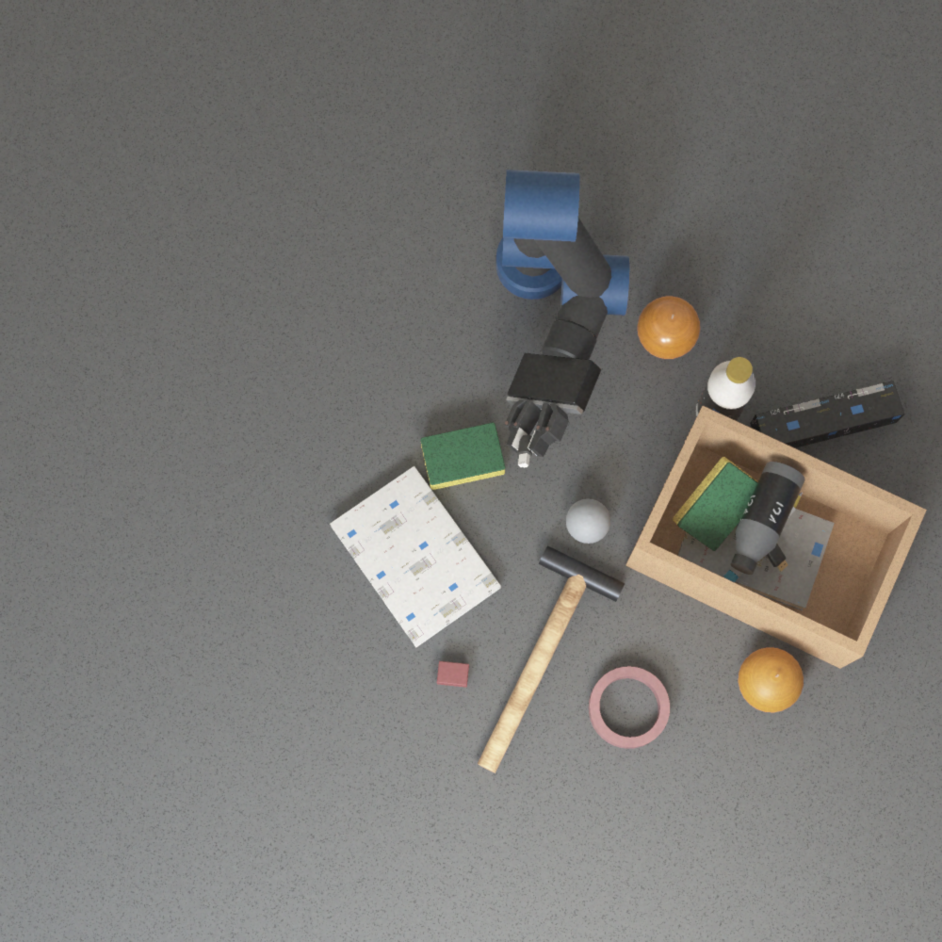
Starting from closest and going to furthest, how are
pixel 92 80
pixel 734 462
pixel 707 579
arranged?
pixel 707 579 < pixel 734 462 < pixel 92 80

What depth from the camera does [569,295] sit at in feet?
6.51

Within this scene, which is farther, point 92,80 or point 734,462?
point 92,80

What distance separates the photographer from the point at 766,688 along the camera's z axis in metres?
1.91

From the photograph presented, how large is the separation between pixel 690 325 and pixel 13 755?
40.06 inches

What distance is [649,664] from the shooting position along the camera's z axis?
1989 mm

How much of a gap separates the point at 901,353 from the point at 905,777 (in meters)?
0.56

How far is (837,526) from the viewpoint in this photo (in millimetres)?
2029

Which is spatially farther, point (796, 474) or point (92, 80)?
point (92, 80)

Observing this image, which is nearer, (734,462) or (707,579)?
(707,579)

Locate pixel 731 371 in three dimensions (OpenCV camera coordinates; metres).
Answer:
(0.315, -0.120, 1.893)

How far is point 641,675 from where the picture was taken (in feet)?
6.43

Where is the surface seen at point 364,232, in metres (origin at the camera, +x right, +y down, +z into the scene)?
(-0.146, -0.325, 2.134)

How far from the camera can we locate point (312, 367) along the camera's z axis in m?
2.09

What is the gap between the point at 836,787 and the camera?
195.1 centimetres

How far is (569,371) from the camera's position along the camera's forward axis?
195.5 cm

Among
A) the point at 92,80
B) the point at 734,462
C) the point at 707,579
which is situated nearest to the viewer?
the point at 707,579

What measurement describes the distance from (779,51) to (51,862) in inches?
57.40

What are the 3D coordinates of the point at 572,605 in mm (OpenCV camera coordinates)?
(128, 170, 1984)

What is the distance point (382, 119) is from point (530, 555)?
0.65 meters

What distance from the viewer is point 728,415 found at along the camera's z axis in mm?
1990

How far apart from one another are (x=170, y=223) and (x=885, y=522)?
3.377 feet

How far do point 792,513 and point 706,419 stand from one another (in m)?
0.18
